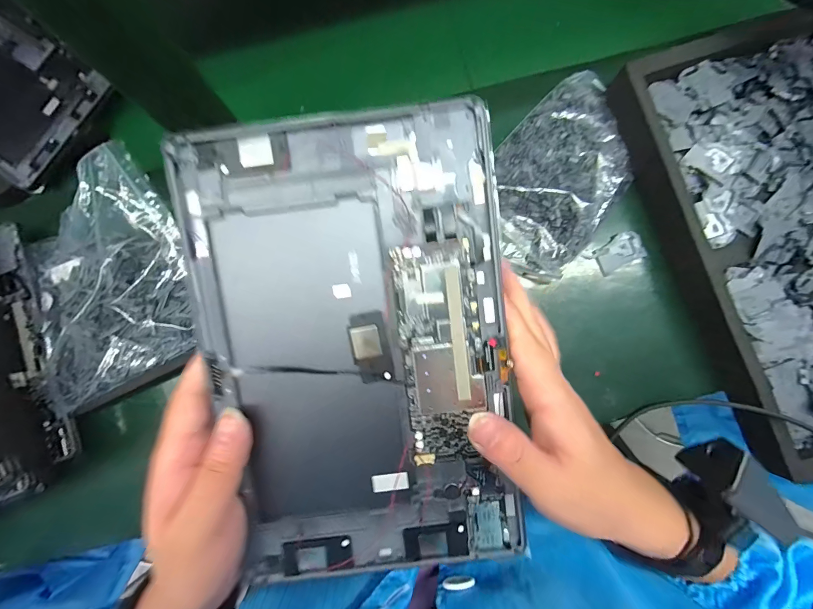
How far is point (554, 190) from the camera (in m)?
0.362
